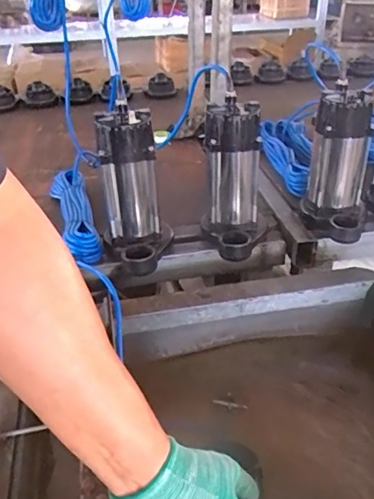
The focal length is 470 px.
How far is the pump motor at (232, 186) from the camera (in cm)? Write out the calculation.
Endpoints: (228, 91), (234, 261)
Real size: about 28.9 cm
Apparent size = sqrt((234 - 228)^2 + (261 - 91)^2) = 170 px
Depth = focal length * real size / apparent size = 470 * 28.9 / 170 = 79.9 cm
